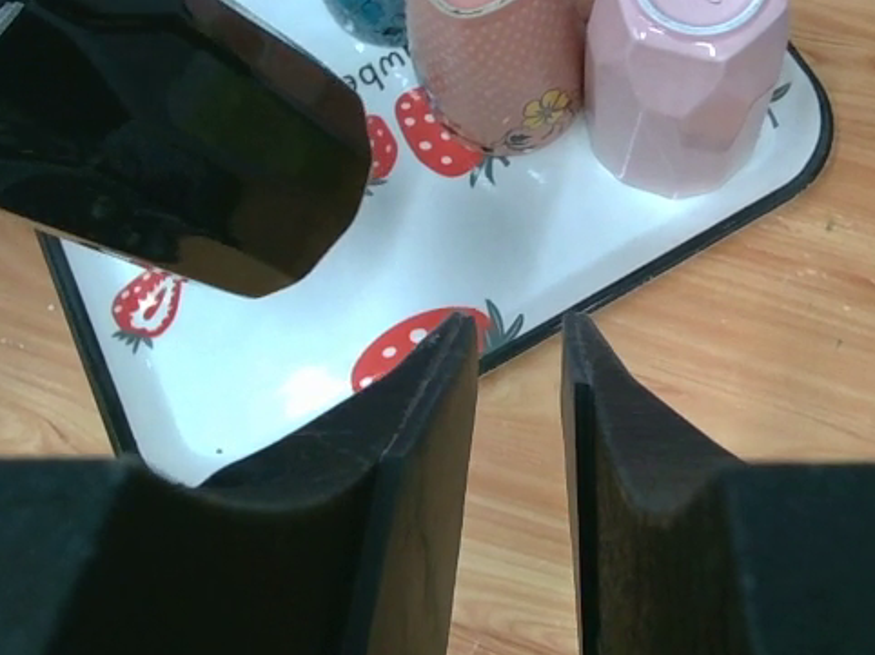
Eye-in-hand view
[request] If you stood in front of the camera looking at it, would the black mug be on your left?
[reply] No
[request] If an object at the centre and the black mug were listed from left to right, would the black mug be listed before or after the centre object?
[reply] Before
